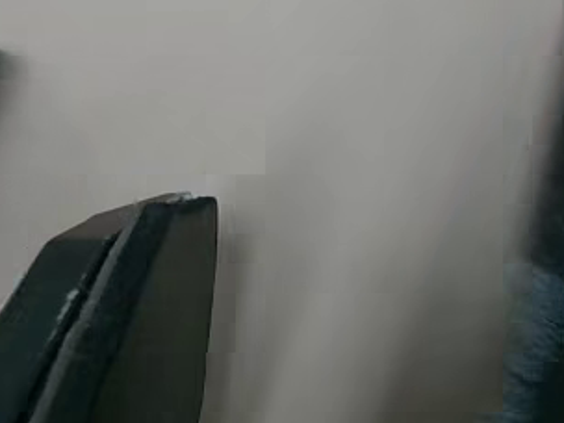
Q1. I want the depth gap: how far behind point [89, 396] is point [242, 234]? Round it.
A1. 5 centimeters

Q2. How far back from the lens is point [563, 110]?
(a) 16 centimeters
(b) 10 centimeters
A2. (b) 10 centimeters

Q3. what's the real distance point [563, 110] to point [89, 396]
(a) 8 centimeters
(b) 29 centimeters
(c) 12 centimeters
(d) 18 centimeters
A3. (a) 8 centimeters

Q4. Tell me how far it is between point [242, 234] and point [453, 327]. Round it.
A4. 4 centimeters

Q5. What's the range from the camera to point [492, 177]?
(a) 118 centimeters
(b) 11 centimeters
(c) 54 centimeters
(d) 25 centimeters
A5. (b) 11 centimeters

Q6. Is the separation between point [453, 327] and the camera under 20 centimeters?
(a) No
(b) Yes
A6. (b) Yes

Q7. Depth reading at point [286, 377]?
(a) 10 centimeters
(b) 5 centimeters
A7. (a) 10 centimeters

